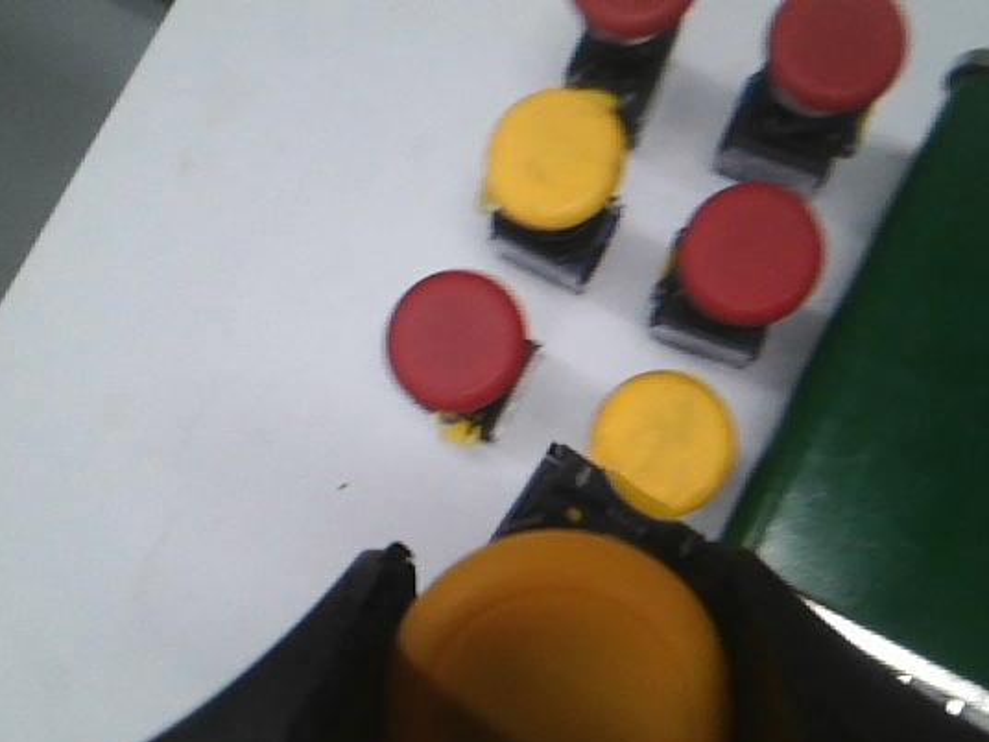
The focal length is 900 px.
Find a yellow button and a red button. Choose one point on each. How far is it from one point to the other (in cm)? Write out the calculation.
Yellow button: pixel (560, 143), depth ≈ 24.4 cm
Red button: pixel (458, 349), depth ≈ 23.9 cm
Offset across the image ≈ 6.2 cm
Depth offset = 24.4 - 23.9 = 0.5 cm
Total distance = √(offset across the image² + depth offset²) = √(6.2² + 0.5²) = 6.2 cm
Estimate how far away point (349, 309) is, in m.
0.319
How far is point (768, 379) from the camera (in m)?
0.309
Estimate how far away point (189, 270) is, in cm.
32.3
